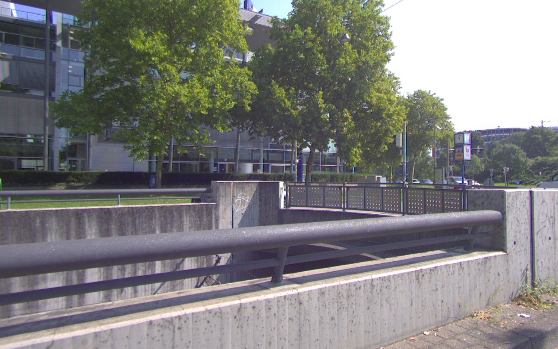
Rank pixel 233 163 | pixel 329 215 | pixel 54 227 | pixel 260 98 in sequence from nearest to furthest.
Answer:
pixel 54 227 → pixel 329 215 → pixel 260 98 → pixel 233 163

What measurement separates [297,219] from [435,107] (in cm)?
5133

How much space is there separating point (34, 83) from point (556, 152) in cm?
9404

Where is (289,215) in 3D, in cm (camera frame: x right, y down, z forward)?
(30, 119, 1088)

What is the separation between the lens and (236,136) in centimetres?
4185

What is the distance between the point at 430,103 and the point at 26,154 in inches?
2206

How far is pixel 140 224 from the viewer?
9.27m

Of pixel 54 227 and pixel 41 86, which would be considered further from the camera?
pixel 41 86

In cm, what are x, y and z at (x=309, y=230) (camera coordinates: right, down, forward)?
(88, 157, 1063)

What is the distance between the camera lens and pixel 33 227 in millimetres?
8024

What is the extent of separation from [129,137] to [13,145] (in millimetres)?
31749

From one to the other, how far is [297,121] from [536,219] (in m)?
14.7

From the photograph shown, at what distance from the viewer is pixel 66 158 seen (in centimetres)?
3694

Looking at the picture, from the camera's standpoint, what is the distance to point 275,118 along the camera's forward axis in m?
23.6

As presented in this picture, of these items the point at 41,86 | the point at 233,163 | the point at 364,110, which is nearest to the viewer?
the point at 364,110

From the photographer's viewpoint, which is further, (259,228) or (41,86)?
(41,86)

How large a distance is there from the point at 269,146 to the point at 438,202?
44.4 metres

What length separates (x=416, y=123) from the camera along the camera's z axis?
58088 mm

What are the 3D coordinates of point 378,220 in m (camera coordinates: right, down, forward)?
(2.52, 1.13, 9.24)

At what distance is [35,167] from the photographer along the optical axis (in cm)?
2678

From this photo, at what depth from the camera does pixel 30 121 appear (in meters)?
36.4

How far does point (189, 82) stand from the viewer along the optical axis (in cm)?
1980

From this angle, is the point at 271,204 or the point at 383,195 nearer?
the point at 383,195
